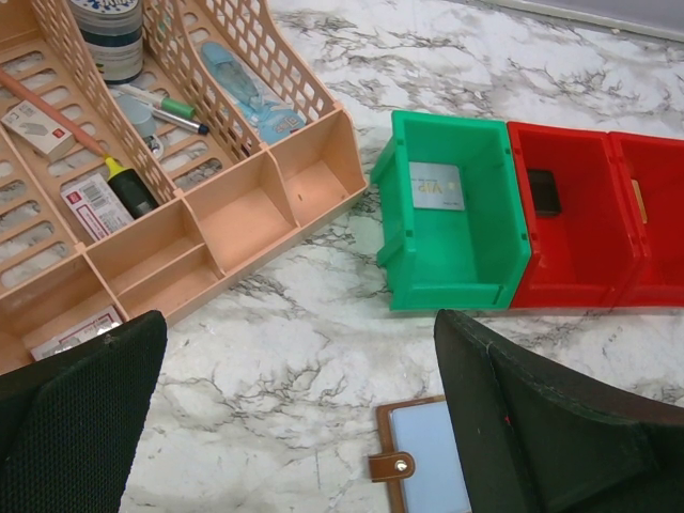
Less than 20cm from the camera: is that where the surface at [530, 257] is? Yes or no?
No.
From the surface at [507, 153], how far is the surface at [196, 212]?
Looks like 29.9cm.
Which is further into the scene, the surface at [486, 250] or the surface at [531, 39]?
The farther one is the surface at [531, 39].
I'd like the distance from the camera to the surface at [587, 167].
I'd say 51.0cm.
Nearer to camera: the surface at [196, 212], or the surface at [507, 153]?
The surface at [196, 212] sits closer.
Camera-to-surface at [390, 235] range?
Approximately 45.5cm.
